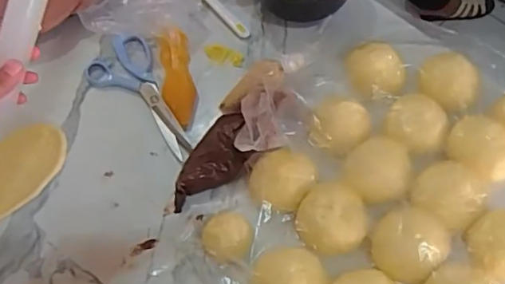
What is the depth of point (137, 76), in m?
0.627
